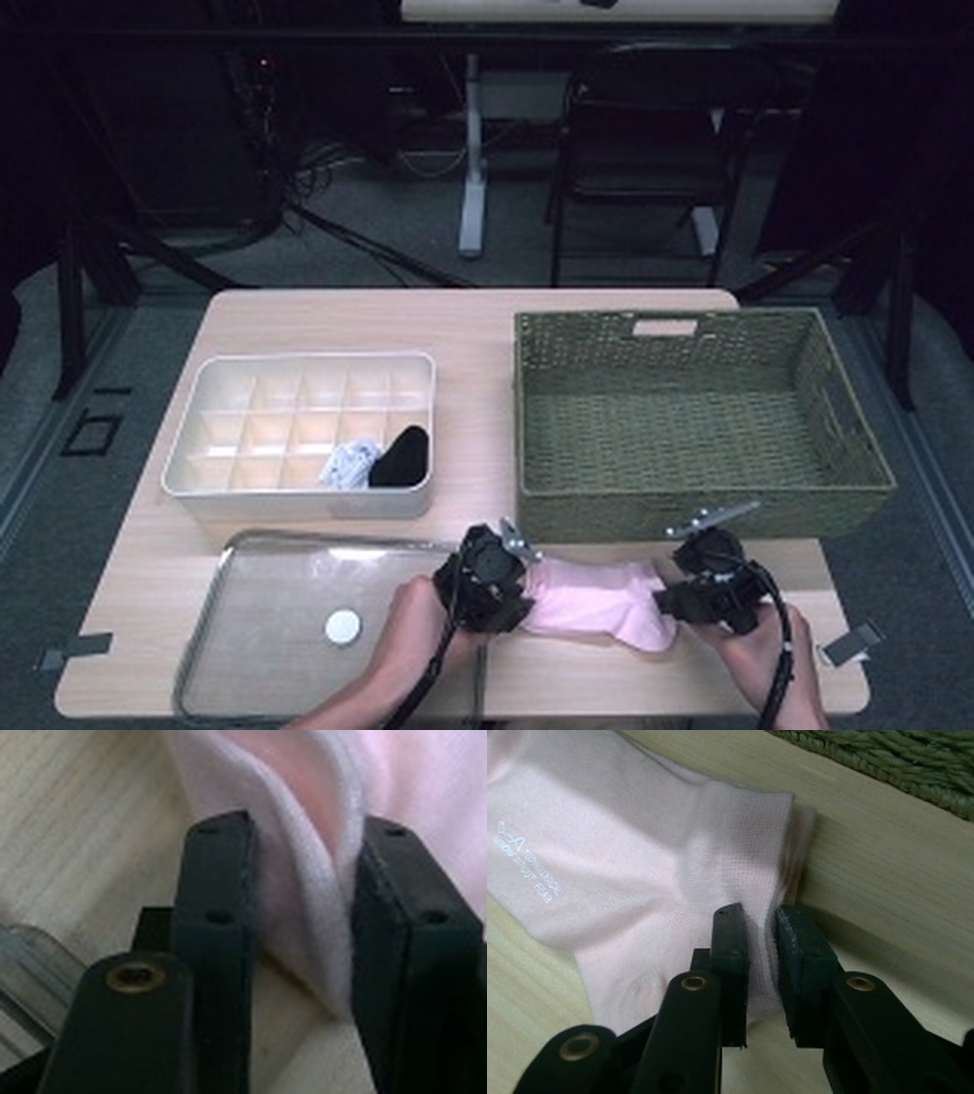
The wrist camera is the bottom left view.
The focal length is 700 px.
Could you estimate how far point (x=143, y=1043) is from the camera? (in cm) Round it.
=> 6 centimetres
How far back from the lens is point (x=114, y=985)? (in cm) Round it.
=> 7 centimetres
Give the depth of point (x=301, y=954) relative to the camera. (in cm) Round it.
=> 10 centimetres
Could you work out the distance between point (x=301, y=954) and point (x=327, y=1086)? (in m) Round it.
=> 0.03 metres
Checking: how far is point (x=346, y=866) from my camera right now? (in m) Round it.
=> 0.09 metres
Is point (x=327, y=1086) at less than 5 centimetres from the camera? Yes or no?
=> No
